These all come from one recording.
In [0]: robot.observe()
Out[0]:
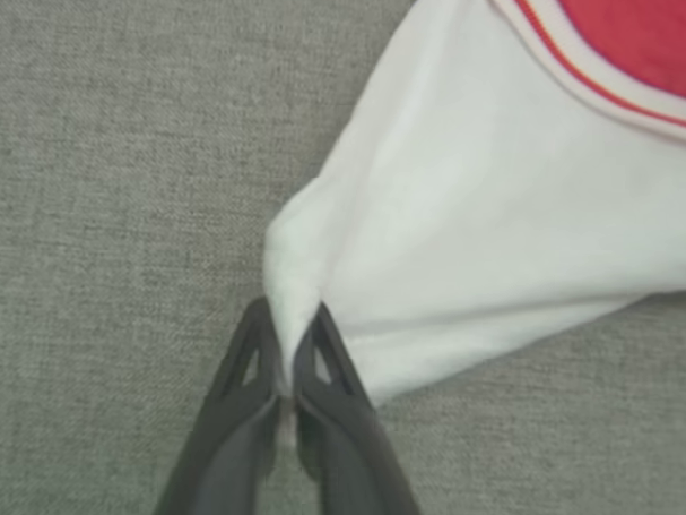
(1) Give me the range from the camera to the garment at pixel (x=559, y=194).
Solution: 0.138 m
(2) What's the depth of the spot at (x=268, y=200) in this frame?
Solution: 0.126 m
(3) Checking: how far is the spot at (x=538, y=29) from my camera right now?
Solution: 0.153 m
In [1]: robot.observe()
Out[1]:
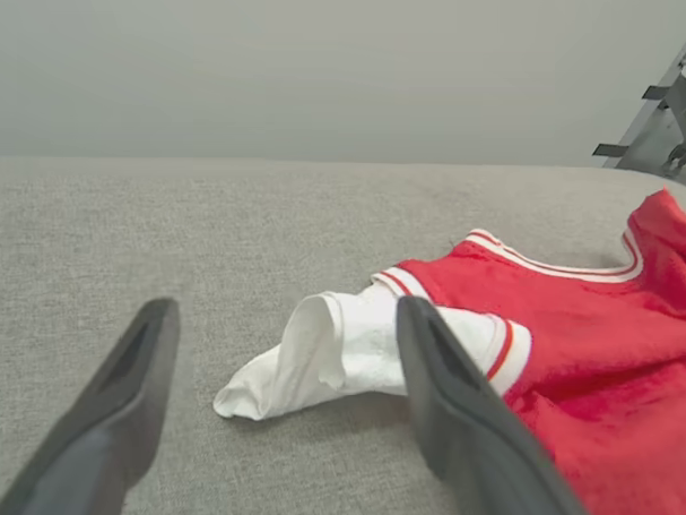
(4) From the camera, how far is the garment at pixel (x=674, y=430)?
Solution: 0.239 m
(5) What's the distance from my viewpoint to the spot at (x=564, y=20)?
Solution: 0.680 m
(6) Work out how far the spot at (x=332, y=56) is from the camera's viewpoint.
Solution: 0.593 m
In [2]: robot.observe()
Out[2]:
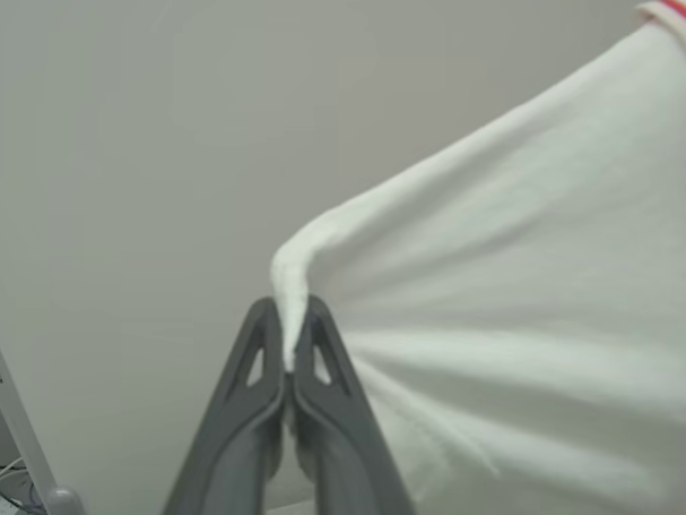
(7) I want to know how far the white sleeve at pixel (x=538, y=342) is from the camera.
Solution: 0.147 m
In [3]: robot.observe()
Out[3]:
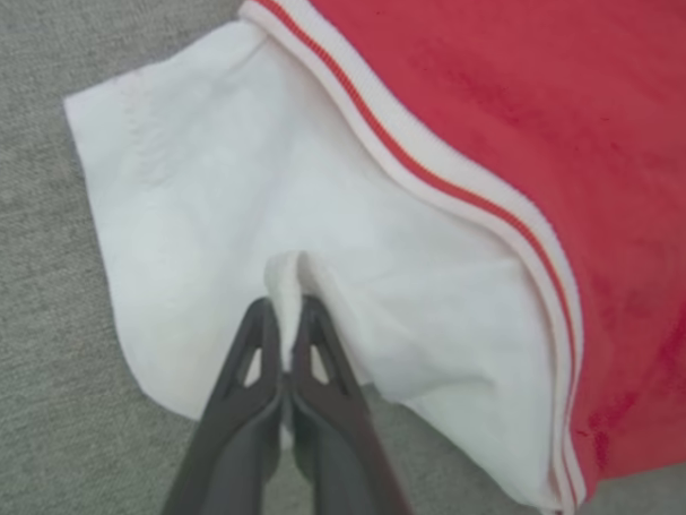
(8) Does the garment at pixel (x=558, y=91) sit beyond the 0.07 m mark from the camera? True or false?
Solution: true
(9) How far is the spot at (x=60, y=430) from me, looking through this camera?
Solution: 0.116 m
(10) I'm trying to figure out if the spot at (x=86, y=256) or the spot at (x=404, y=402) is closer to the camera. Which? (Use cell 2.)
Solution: the spot at (x=404, y=402)
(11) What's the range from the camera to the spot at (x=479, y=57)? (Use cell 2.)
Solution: 0.564 m
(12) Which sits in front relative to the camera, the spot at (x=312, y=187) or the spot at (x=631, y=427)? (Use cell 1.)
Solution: the spot at (x=631, y=427)
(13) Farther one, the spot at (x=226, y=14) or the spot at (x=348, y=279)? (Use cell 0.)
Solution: the spot at (x=226, y=14)
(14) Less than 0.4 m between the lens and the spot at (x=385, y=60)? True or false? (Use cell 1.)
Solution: false
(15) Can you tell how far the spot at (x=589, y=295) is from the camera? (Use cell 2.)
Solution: 0.151 m
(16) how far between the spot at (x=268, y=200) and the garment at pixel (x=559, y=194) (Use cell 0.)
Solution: 0.069 m
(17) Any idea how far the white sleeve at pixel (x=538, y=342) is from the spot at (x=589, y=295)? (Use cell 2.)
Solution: 0.018 m
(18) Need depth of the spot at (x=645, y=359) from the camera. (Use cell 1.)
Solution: 0.284 m
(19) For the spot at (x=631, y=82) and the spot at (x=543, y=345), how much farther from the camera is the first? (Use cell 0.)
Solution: 0.023 m
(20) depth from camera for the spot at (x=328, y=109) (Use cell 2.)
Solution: 0.550 m
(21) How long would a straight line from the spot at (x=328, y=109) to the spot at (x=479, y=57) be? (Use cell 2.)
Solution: 0.155 m
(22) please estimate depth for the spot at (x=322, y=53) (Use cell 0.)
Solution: 0.141 m
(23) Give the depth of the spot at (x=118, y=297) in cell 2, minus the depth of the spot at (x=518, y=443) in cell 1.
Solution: 0.508 m
